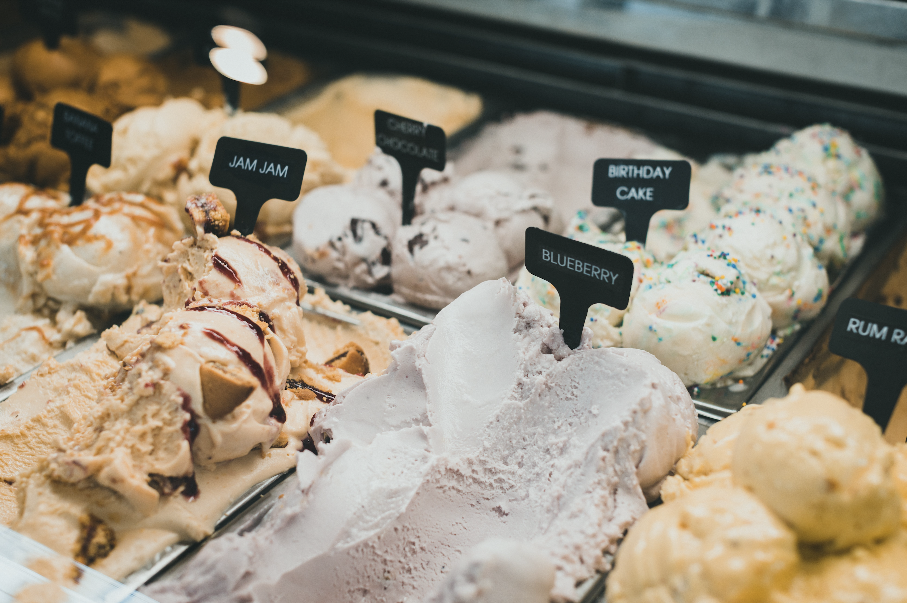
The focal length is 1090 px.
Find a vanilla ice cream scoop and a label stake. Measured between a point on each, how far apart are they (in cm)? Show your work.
Vanilla ice cream scoop: pixel (96, 251), depth ≈ 63.3 cm
Label stake: pixel (579, 276), depth ≈ 51.7 cm
Gap across the image ≈ 26.7 cm
Depth gap = 63.3 - 51.7 = 11.6 cm
Straight-line distance = sqrt(gap across the image^2 + depth gap^2) = sqrt(26.7^2 + 11.6^2) = 29.1 cm
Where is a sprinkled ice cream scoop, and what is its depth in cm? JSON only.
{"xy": [699, 317], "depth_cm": 56.6}
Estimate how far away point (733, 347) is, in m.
0.569
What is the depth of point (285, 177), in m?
0.612
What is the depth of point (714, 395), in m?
0.578
